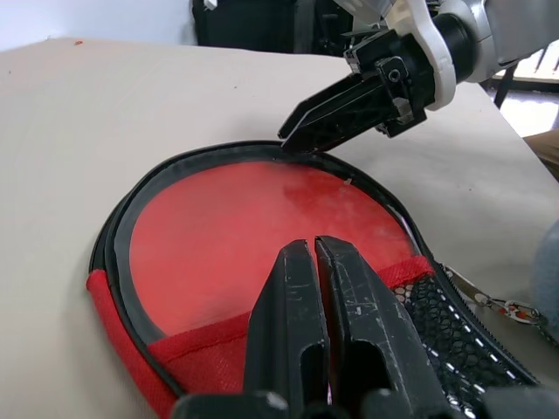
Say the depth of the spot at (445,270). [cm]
~17.0 cm
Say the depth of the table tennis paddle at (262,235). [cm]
~18.7 cm
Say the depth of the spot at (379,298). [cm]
~6.9 cm
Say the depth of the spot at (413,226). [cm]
~18.9 cm
